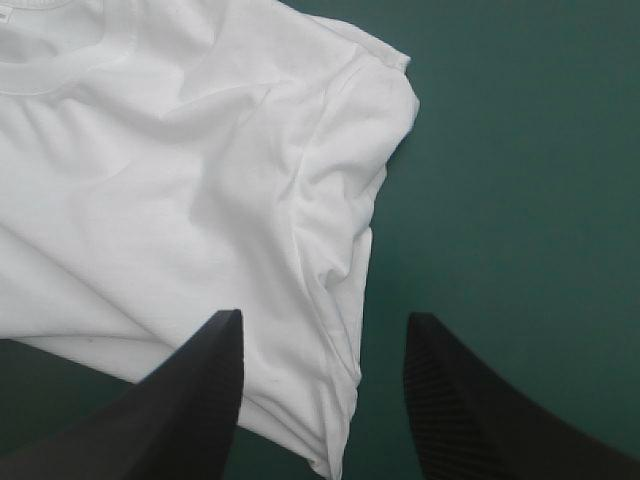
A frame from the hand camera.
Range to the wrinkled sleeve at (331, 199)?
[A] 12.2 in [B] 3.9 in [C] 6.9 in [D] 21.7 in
[A]

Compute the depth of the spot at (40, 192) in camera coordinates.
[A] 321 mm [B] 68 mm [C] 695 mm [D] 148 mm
[A]

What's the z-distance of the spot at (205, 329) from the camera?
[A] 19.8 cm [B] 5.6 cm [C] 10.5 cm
[C]

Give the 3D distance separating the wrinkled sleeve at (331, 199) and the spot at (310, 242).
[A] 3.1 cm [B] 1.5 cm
[A]

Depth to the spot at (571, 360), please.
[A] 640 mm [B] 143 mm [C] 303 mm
[C]

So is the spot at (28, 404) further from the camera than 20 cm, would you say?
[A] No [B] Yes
[B]

